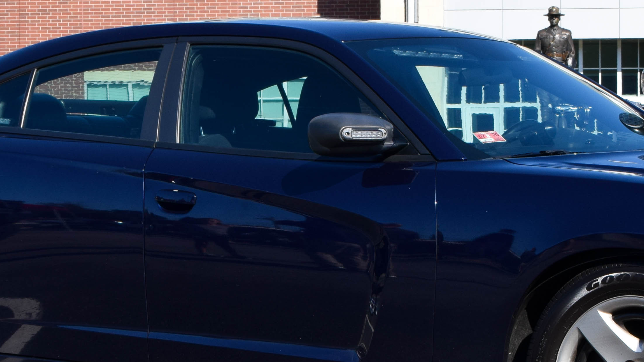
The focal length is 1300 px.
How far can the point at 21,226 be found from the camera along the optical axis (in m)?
5.02

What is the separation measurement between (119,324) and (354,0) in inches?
980

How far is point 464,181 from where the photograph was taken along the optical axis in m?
4.14

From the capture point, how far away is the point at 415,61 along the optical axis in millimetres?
4690

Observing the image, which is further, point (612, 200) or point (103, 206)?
point (103, 206)

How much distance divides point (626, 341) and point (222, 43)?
76.3 inches

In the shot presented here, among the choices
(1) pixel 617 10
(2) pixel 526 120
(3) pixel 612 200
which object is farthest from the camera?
(1) pixel 617 10

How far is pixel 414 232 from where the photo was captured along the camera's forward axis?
4.16m

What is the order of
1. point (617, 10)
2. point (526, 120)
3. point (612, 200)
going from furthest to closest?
point (617, 10), point (526, 120), point (612, 200)

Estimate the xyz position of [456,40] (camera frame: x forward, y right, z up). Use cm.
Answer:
(497, 52, 54)

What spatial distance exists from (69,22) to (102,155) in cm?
2645

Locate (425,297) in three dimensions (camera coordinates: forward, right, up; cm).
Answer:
(415, 33, -37)

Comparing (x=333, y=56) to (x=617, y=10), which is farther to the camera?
(x=617, y=10)

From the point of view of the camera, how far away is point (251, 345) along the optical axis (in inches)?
177

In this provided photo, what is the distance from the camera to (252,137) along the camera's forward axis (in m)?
4.68

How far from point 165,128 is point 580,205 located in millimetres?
1685

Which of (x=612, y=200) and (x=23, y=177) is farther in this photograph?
(x=23, y=177)

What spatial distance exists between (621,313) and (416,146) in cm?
91

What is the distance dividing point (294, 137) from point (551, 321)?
3.93 feet

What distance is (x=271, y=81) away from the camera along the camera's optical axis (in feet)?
15.6

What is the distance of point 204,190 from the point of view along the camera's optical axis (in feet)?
15.1

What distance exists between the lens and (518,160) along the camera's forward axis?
423cm

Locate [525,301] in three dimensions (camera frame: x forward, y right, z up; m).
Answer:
(4.02, 0.63, -0.38)
